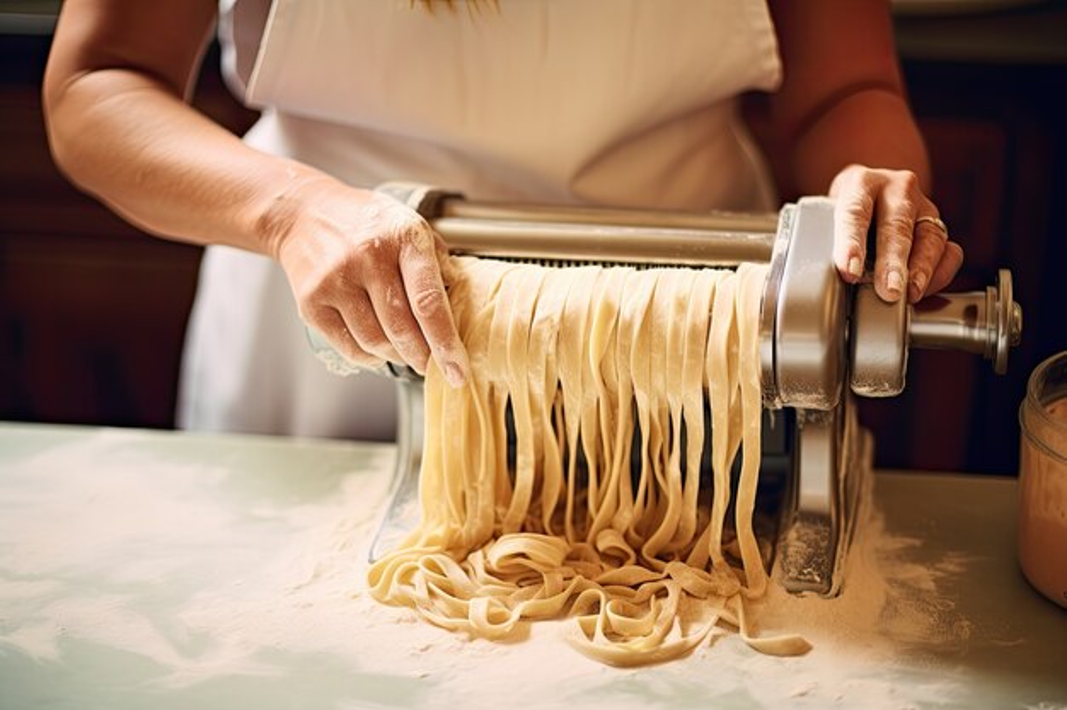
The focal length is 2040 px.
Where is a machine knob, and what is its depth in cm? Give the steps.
Pixel: (929, 331)
Endpoints: (851, 351), (1021, 310)
Size in the image = sqrt((1021 - 851)^2 + (351 - 310)^2) = 175 px
Physical size: about 7.6 cm
Distance from the camera = focal length * physical size / size in the image = 2040 * 7.6 / 175 = 88.6 cm
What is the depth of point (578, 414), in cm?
91.8
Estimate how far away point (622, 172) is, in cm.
109.3
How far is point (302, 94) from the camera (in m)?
1.06
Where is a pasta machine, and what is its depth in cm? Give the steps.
Pixel: (795, 348)
Endpoints: (309, 332), (1004, 368)
Size in the image = sqrt((1004 - 309)^2 + (368 - 332)^2) = 696 px
Physical size: about 31.5 cm
Distance from the camera = focal length * physical size / size in the image = 2040 * 31.5 / 696 = 92.3 cm
